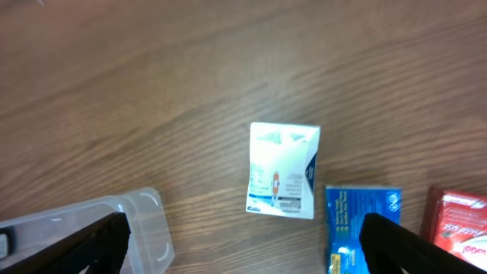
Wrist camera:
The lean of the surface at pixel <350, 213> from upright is 83°.
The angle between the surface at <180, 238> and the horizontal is 0°.
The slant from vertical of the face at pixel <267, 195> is 85°.
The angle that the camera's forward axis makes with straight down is 9°.
